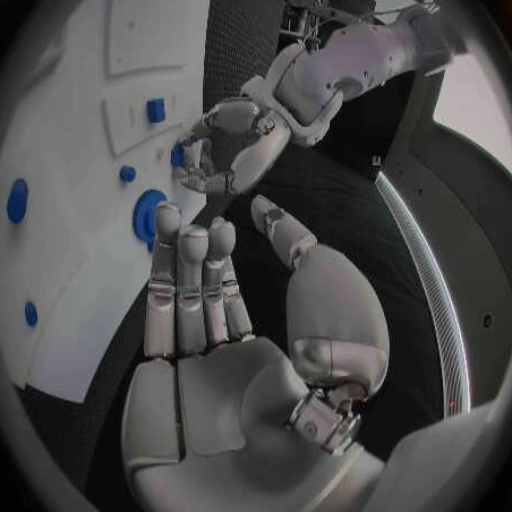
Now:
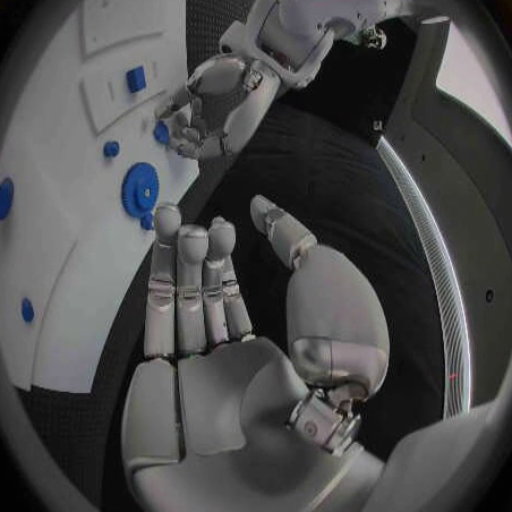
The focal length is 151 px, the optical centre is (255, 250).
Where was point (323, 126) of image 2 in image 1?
[324, 161]
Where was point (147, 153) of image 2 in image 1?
[160, 182]
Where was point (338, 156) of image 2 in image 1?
[338, 192]
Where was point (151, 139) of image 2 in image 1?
[165, 169]
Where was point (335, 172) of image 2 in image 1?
[335, 208]
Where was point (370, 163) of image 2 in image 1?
[369, 198]
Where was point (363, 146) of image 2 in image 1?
[362, 181]
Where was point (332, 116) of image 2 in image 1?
[333, 151]
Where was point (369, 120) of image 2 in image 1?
[368, 155]
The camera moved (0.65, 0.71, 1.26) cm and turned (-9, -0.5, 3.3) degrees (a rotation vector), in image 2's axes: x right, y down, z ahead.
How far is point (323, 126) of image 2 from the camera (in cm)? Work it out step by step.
In image 1: (324, 161)
Lens distortion: too large to triangulate
Estimated depth ~ 155.3 cm
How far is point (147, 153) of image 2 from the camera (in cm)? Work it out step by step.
In image 1: (160, 182)
Lens distortion: too large to triangulate
Estimated depth ~ 15.6 cm
